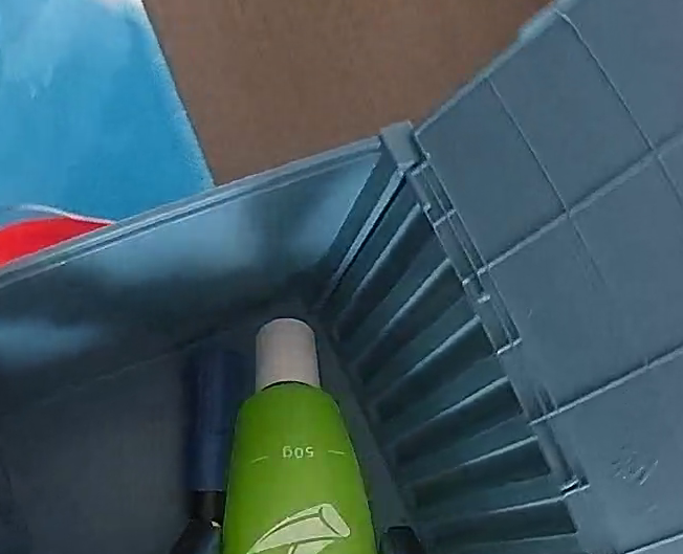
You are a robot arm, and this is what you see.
measured depth of point (x=567, y=103): 130 millimeters
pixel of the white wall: No white wall in view
camera-to-point (x=146, y=148) distance: 248 millimeters
